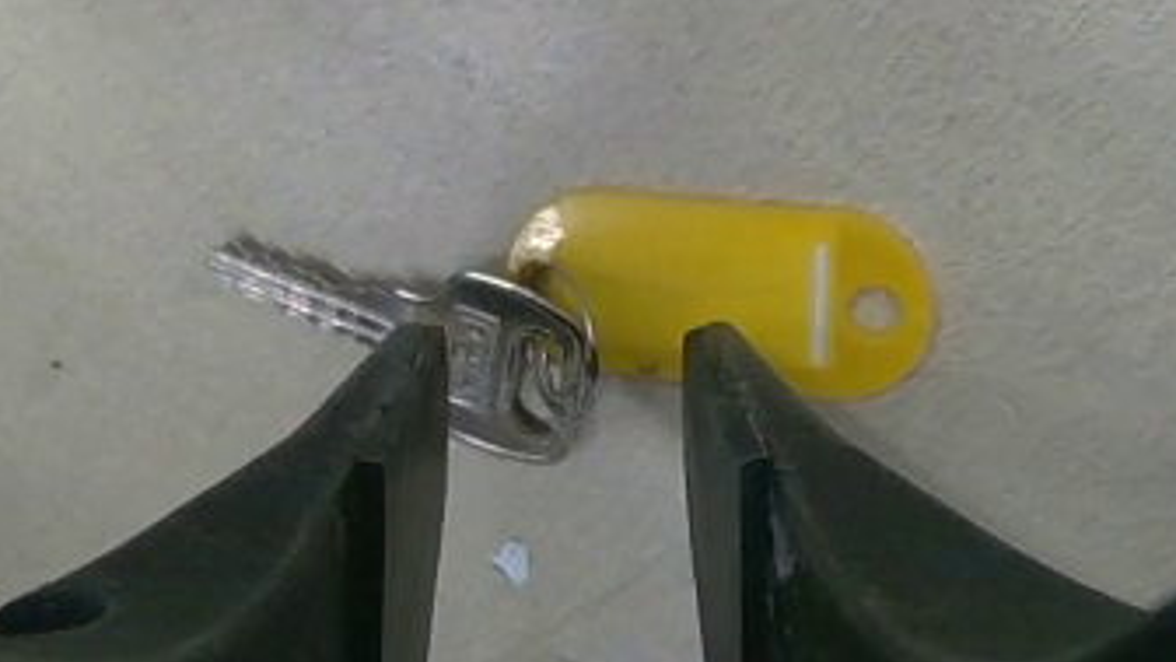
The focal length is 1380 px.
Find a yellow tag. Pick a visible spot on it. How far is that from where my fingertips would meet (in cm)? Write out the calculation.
Where the fingertips would meet: at (562, 350), depth ≈ 15.0 cm
Yellow tag: at (824, 288), depth ≈ 15.1 cm
Ahead = object depth - fingertip depth = 15.1 - 15.0 = 0.1 cm
Right of the fingertips ≈ 2.9 cm
Down from the fingertips ≈ -0.6 cm
Total distance = √(ahead² + right² + down²) = √(0.1² + 2.9² + (-0.6)²) = 3.0 cm
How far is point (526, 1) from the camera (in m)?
0.157
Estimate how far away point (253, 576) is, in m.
0.080
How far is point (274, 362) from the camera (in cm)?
18.3
